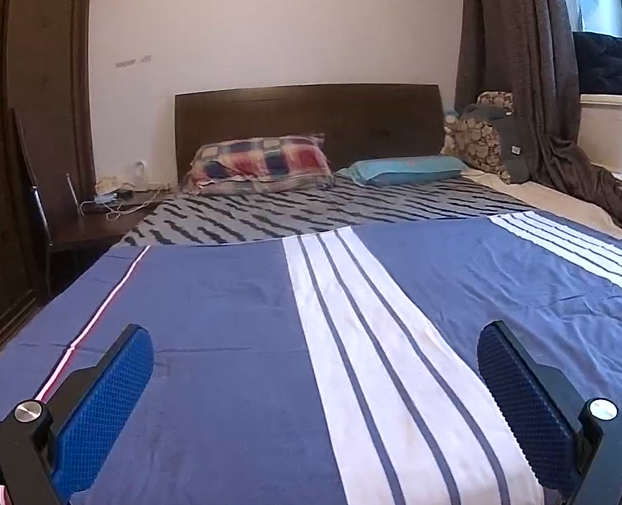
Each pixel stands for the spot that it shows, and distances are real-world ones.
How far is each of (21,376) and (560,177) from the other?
5.994 feet

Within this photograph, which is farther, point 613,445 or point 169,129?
point 169,129

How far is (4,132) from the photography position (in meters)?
1.23

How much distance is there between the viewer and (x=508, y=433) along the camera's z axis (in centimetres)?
36.8

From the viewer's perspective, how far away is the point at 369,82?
207.1cm

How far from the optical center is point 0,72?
1139 millimetres

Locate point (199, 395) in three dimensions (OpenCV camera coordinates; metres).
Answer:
(-0.144, 0.188, 0.484)

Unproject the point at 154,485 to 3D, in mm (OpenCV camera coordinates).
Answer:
(-160, 243, 337)

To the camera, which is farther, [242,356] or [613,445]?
[242,356]

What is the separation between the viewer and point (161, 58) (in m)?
1.93

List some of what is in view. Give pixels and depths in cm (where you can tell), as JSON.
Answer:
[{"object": "white bin", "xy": [613, 135], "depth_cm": 120.7}, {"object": "bedside table", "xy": [146, 208]}, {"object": "brown curtain", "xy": [519, 24], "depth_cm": 143.3}]

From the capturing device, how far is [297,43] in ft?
6.47

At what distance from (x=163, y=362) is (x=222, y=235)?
2.259 ft

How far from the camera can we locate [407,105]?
6.817 feet

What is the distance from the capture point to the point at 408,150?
213.2cm

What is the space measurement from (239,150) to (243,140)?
0.11m

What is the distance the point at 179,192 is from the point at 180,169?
13.44 inches

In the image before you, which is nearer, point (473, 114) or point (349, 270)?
point (349, 270)
